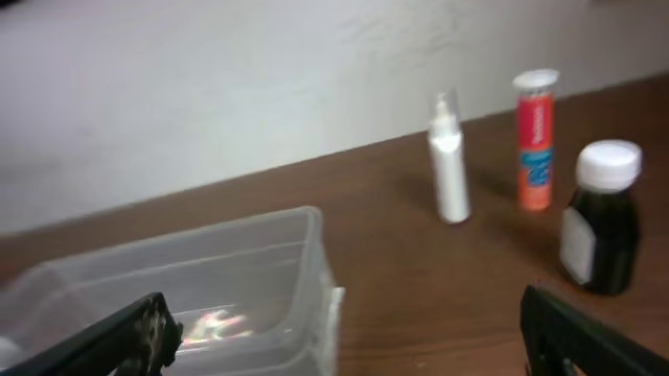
Estimate how much forward motion is left before the fingertips draw even with the bottle at [600, 222]. Say it as you would aloud.
=> thirteen centimetres
What side-to-side motion aligns the claw with the bottle at [600, 222]? Say it as you would aloud.
=> right by eighteen centimetres
